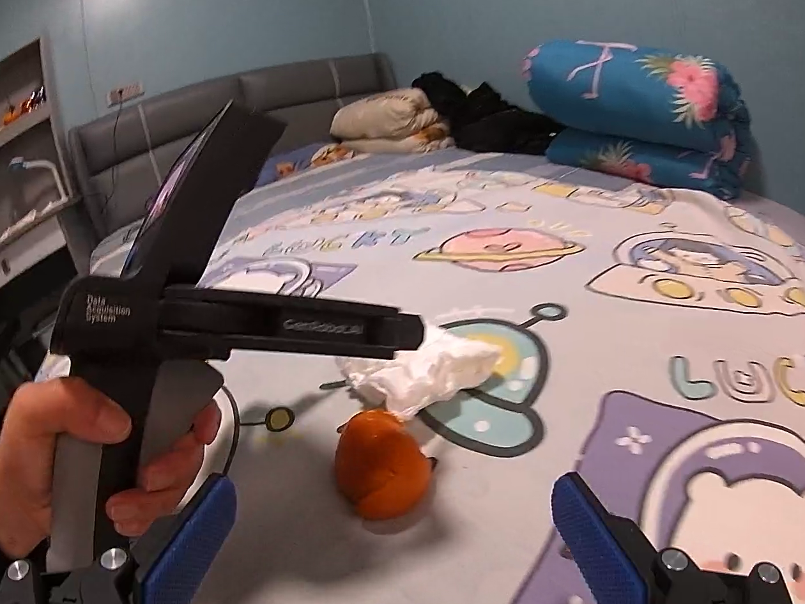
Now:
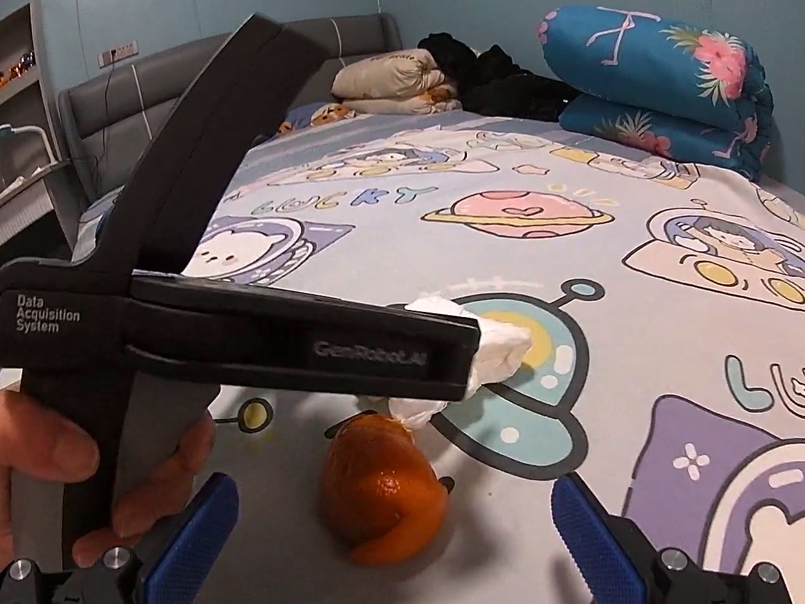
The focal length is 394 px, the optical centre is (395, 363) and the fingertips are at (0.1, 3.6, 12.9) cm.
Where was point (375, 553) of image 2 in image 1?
[371, 507]
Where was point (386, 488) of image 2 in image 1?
[382, 459]
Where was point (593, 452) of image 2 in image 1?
[550, 436]
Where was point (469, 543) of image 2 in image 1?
[447, 506]
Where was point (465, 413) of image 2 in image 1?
[446, 411]
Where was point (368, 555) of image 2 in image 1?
[367, 510]
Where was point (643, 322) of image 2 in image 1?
[599, 335]
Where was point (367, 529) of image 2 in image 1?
[365, 490]
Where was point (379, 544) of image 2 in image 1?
[374, 501]
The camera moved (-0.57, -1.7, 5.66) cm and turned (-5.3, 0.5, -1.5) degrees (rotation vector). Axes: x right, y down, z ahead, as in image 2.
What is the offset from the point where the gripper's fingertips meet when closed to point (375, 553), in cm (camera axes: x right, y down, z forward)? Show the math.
Match in image 1: (371, 507)
Lens distortion: too large to triangulate
Depth ≈ 12.9 cm
Right of the camera ≈ -0.7 cm
Down from the camera ≈ 6.8 cm
From the fingertips = (right, down, depth) - fingertips = (-0.7, 6.8, 12.9) - (0.1, 3.6, 12.9) = (-0.8, 3.2, 0.0) cm
Is that point where the fingertips would close? no
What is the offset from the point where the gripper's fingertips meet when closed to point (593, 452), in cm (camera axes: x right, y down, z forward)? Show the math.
Match in image 1: (550, 436)
Lens distortion: too large to triangulate
Depth ≈ 16.7 cm
Right of the camera ≈ 9.4 cm
Down from the camera ≈ 4.3 cm
From the fingertips = (right, down, depth) - fingertips = (9.4, 4.3, 16.7) - (0.1, 3.6, 12.9) = (9.3, 0.7, 3.8) cm
Is that point where the fingertips would close? no
